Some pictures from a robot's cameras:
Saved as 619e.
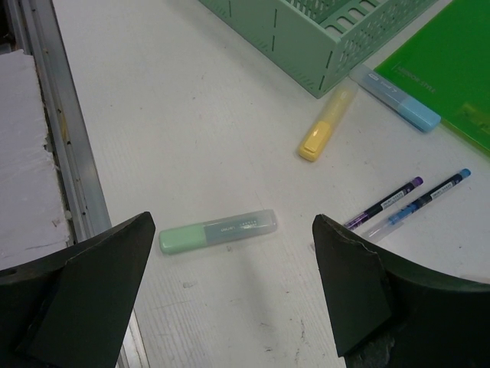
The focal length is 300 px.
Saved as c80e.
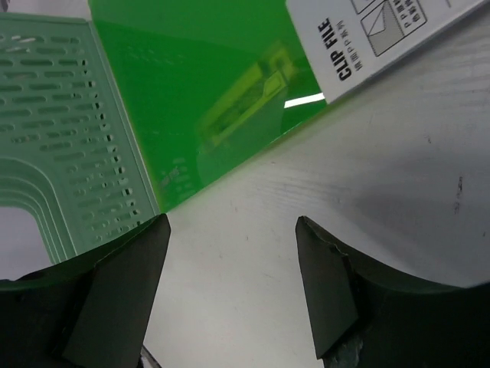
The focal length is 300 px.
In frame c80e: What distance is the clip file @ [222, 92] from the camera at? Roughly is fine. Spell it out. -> one hundred ninety-six millimetres
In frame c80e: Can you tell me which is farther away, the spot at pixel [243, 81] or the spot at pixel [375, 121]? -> the spot at pixel [243, 81]
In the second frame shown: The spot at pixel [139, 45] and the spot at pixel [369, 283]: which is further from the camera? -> the spot at pixel [139, 45]
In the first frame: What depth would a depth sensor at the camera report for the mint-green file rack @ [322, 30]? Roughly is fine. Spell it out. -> two hundred ninety-one millimetres
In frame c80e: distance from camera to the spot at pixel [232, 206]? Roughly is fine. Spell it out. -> two hundred twenty-eight millimetres
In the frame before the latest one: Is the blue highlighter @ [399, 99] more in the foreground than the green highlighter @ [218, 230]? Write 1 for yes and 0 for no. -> 0
